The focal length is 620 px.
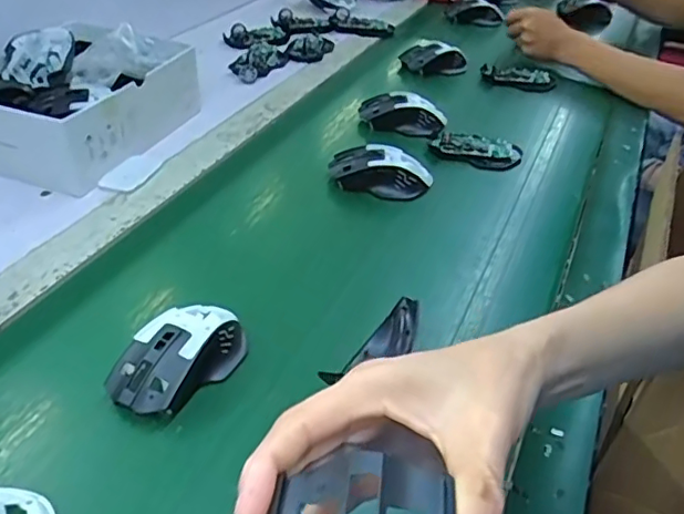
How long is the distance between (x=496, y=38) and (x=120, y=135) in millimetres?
647

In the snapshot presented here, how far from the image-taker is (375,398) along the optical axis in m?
0.231

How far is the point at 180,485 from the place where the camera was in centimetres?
41.4

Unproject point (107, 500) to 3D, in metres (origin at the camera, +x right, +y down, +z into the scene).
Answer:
(-0.148, 0.154, 0.398)

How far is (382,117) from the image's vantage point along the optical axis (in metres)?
0.796

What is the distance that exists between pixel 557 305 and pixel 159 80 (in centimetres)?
49.8

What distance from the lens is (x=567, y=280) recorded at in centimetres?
57.6

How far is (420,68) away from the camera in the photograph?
962 millimetres

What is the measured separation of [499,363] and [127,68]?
26.26 inches

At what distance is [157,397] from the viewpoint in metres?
0.433

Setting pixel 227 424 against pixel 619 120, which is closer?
pixel 227 424

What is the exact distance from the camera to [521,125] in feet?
2.638

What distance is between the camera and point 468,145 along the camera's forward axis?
30.16 inches

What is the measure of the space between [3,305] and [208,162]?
0.913 feet

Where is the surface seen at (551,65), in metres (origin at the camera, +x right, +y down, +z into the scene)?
(0.329, -0.299, 0.957)

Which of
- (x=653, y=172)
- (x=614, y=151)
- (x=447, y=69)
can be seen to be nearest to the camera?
(x=614, y=151)

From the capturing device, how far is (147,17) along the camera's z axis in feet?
5.893

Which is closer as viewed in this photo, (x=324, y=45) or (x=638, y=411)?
(x=638, y=411)

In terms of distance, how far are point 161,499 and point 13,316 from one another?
21.6 cm

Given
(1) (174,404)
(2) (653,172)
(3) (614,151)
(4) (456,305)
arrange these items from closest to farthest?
(1) (174,404), (4) (456,305), (3) (614,151), (2) (653,172)

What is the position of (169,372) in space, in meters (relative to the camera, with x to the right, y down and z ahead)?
(-0.121, 0.082, 0.440)

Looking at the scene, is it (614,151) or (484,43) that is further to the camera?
(484,43)

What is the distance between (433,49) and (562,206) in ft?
1.359
